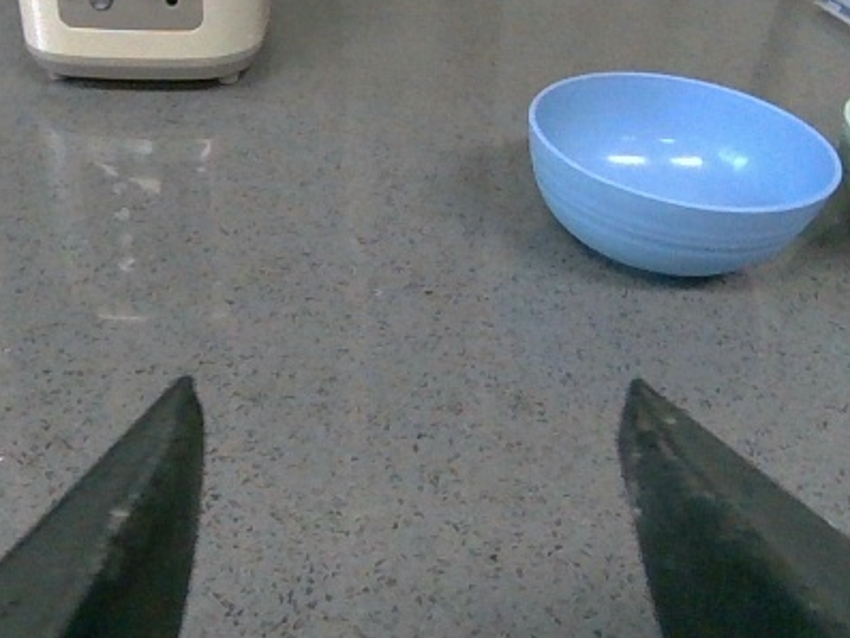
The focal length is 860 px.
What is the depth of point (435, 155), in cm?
46.8
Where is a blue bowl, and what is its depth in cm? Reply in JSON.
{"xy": [677, 174], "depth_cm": 42.4}
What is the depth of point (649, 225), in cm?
33.5
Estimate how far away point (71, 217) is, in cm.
40.5
